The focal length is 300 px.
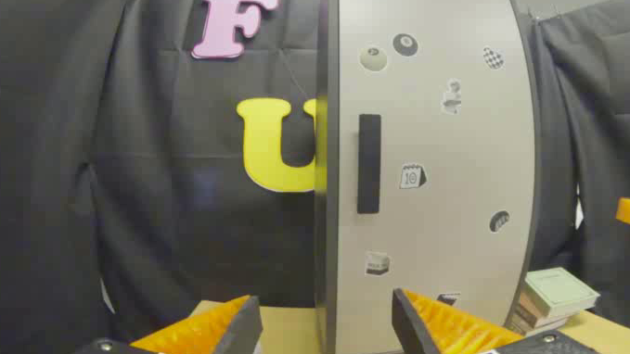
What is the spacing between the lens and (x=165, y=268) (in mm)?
804

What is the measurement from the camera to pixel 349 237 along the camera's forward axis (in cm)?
40.9

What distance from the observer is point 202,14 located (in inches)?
29.73

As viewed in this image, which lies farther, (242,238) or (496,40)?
(242,238)

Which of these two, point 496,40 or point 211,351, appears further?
point 496,40

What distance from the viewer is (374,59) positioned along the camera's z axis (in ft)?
1.276

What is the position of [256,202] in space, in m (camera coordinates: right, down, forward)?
(-0.160, 0.081, 0.801)

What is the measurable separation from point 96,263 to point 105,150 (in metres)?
0.418

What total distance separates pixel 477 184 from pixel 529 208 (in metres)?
0.131

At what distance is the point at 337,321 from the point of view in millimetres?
422

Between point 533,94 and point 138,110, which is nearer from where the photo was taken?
point 533,94

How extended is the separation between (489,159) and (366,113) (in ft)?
0.707

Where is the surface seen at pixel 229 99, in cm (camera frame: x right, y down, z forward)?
(-24.2, -24.2, 78.1)

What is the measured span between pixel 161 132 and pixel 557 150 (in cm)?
136.2

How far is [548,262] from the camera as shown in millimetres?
833

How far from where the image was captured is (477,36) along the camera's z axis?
1.275 feet

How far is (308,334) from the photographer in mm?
668
